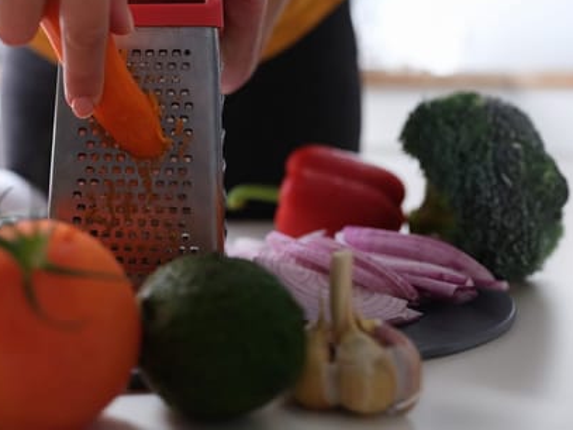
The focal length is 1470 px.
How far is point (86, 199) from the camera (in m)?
0.775
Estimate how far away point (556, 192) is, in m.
0.901
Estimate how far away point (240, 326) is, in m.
0.602
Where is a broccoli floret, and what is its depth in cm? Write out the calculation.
Pixel: (486, 182)
Opposite edges: (435, 97), (539, 268)
Span in pixels = √((539 - 435)² + (268 - 97)²) = 200 px
True span ≈ 12.3 cm
Depth = focal length × true span / span in pixels = 1470 × 12.3 / 200 = 90.4 cm
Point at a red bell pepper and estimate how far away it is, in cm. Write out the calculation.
Pixel: (328, 193)
Opposite edges: (228, 192), (403, 193)
Span in pixels = √((403 - 228)² + (193 - 192)²) = 175 px
True span ≈ 11.9 cm
Depth = focal length × true span / span in pixels = 1470 × 11.9 / 175 = 100.0 cm
